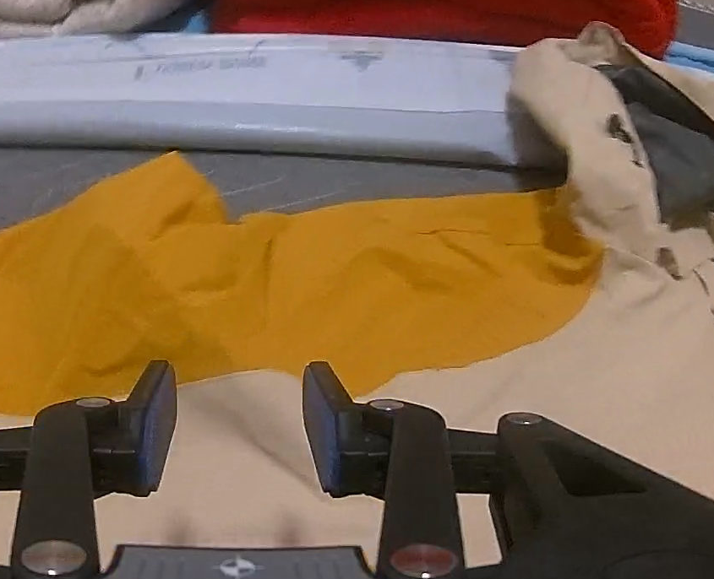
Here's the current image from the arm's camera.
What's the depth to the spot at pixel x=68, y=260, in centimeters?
About 31.9 centimeters
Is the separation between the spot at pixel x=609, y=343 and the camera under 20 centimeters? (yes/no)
No
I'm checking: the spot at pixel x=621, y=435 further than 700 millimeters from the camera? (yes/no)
No
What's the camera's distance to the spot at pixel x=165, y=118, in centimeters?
About 49.3 centimeters
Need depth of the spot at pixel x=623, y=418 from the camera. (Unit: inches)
About 12.8 inches
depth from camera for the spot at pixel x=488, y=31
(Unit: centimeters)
About 66.2 centimeters
